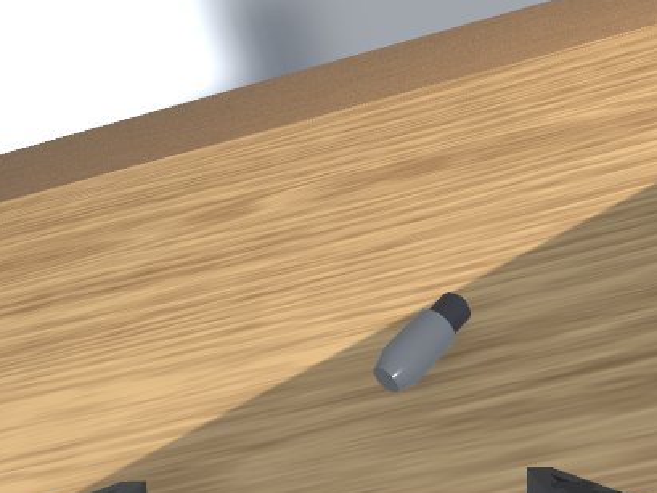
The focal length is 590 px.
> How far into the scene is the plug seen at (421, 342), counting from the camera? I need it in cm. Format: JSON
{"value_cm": 19.0}
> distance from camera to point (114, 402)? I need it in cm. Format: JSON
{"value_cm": 23.8}
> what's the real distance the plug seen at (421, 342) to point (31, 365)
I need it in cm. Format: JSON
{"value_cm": 18.9}
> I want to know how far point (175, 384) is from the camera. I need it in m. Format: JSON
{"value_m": 0.236}
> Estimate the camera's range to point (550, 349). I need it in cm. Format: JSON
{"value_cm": 18.9}
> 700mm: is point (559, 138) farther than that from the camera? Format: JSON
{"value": false}
